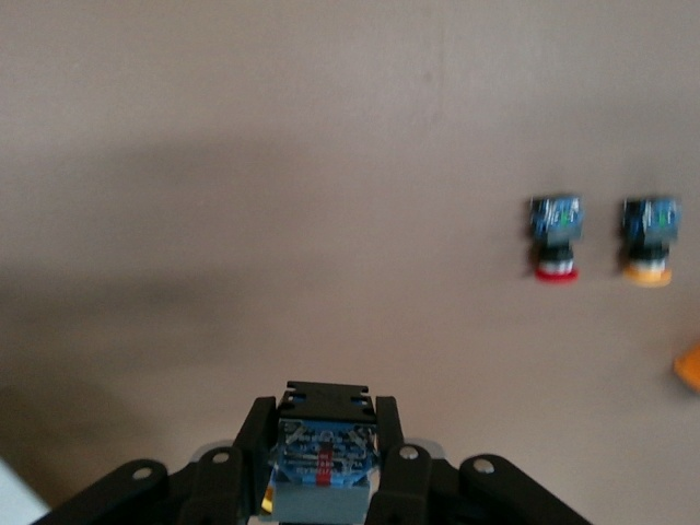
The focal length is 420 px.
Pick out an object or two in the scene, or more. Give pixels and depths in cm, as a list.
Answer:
- red-capped button (555, 244): 38.0 cm
- yellow-capped button (648, 241): 38.0 cm

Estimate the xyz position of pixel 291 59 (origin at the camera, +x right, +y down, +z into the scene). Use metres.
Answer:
(-0.047, -0.156, 0.321)

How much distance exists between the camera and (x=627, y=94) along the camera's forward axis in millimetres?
358

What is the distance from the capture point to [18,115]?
12.30 inches

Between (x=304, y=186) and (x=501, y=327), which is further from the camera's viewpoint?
(x=501, y=327)

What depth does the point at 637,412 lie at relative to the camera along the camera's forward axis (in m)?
0.48

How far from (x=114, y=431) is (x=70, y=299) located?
142 mm

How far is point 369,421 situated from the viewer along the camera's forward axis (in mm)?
150

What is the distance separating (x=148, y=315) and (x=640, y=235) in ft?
1.48

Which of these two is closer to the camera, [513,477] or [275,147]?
[513,477]

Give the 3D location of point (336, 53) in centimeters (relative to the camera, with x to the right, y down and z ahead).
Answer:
(-1.3, -16.2, 32.2)

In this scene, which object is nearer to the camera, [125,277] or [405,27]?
[405,27]

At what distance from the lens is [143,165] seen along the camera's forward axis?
1.096ft

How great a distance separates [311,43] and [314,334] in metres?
0.25

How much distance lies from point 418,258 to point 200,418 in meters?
0.27

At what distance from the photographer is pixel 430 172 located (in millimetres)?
361

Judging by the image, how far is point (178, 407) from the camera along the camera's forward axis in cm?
41.1

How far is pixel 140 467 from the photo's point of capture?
108mm
